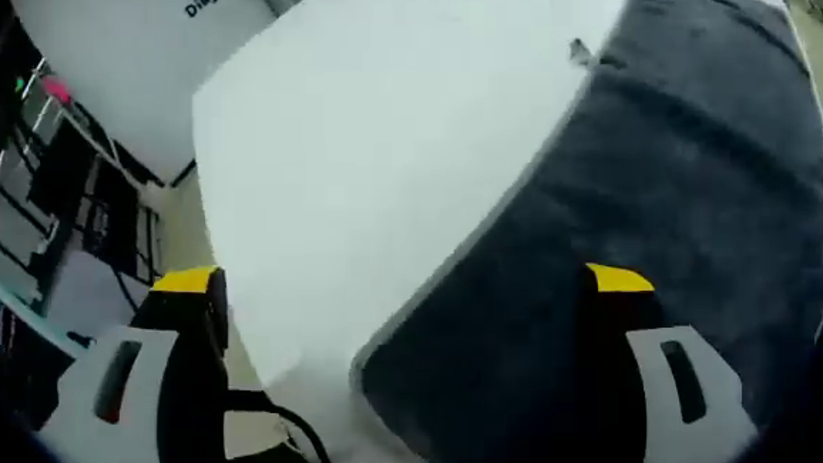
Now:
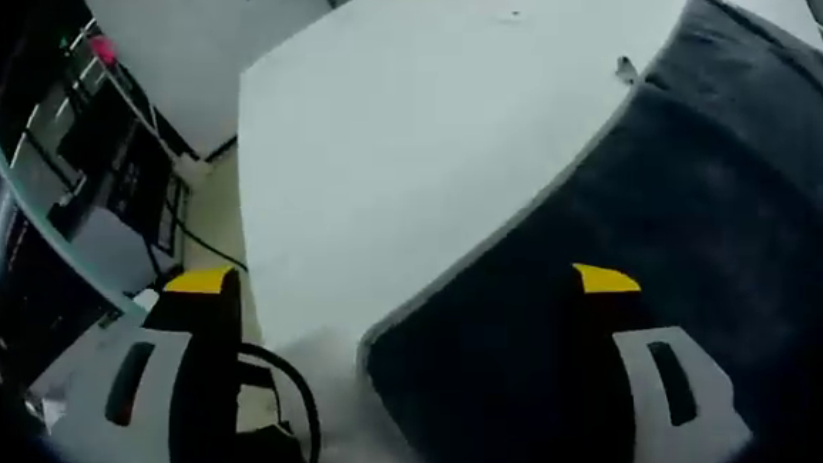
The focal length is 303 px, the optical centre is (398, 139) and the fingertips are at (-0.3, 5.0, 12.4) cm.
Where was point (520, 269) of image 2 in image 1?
[494, 275]
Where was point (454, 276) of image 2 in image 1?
[432, 290]
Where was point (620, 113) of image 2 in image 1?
[578, 99]
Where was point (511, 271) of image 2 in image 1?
[486, 278]
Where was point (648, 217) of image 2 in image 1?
[615, 204]
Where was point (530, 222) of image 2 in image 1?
[500, 225]
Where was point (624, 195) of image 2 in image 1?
[589, 185]
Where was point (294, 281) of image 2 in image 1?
[275, 303]
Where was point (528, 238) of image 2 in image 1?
[501, 241]
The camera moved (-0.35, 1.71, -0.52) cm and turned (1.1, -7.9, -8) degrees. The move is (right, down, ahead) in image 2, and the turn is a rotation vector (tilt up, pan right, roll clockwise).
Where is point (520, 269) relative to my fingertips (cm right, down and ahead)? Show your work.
Same point in image 1: (494, 275)
Lens distortion: large, but it mostly cancels out here
Without the rotation = (494, 275) rotated by (-1.1, 7.9, 8) degrees = (521, 305)
Disparity in y = 305 - 269 = 36 px
Pixels from centre = 305 - 139 = 166 px
Depth = (focal length * move down - pixels from centre * move ahead) / disparity = (303 * 1.71 - 166 * (-0.52)) / 36 = (518.13 - (-86.32)) / 36 = 604.45 / 36 = 16.8 cm
Right of the camera: about 7.7 cm
Down from the camera: about 8.3 cm
Offset = (right, down, depth) - fingertips = (7.7, 8.3, 16.8) - (-0.3, 5.0, 12.4) = (8.0, 3.3, 4.4) cm
Is that point where the fingertips would close? no
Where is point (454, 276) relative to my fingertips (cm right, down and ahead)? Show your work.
Same point in image 1: (432, 290)
Lens distortion: too large to triangulate
Depth: about 19.1 cm
Right of the camera: about 3.8 cm
Down from the camera: about 9.4 cm
Offset = (right, down, depth) - fingertips = (3.8, 9.4, 19.1) - (-0.3, 5.0, 12.4) = (4.1, 4.4, 6.7) cm
Is that point where the fingertips would close? no
